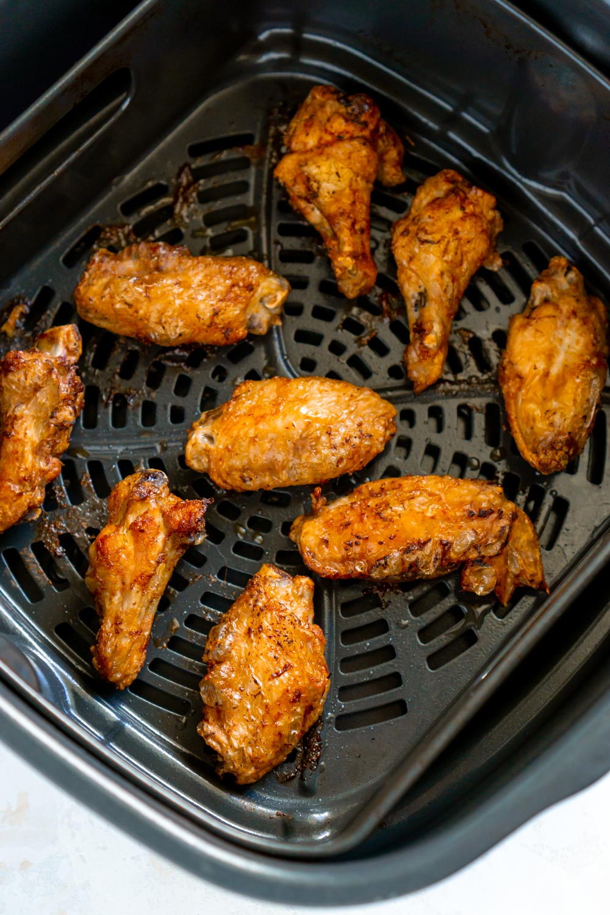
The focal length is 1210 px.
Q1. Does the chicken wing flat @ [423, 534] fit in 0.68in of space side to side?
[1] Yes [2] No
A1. [2] No

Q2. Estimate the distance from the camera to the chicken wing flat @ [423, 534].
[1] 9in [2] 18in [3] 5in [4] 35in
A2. [2] 18in

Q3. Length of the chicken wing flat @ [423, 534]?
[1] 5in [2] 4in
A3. [2] 4in

